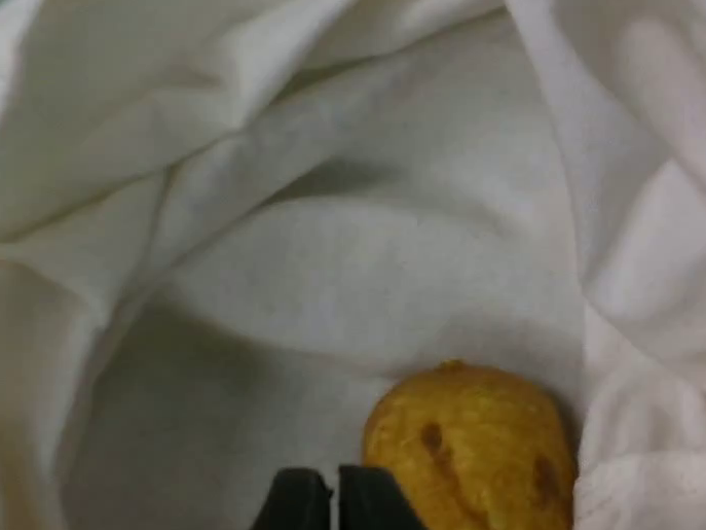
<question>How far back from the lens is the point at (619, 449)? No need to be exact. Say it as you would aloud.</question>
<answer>twenty-two centimetres</answer>
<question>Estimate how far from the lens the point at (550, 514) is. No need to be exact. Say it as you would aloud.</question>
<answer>twenty centimetres</answer>
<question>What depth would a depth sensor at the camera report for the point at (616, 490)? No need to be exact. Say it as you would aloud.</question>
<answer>twenty-one centimetres</answer>
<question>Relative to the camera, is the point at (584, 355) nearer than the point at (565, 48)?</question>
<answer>no</answer>
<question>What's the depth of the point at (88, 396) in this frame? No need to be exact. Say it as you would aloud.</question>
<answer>twenty-three centimetres</answer>
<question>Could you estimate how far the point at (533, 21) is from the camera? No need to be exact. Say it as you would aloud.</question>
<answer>twenty centimetres</answer>
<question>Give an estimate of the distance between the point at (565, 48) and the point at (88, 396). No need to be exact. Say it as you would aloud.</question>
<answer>fourteen centimetres</answer>
